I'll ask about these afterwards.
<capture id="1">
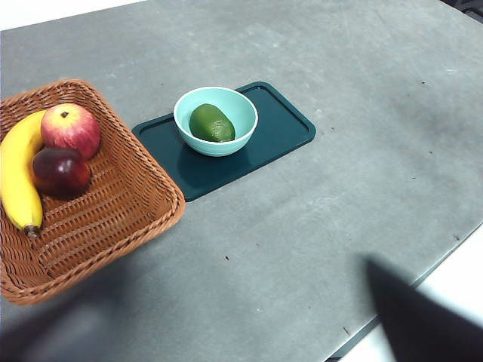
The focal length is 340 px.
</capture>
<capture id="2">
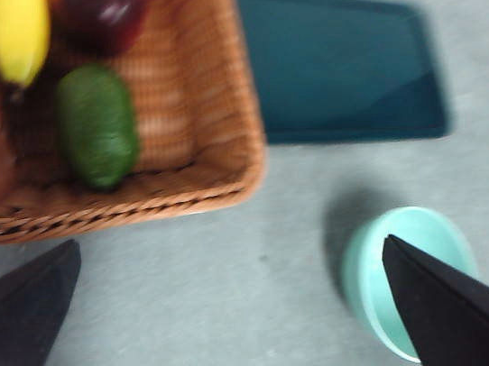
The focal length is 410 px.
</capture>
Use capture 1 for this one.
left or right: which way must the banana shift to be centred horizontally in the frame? right
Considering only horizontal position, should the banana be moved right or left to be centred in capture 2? right
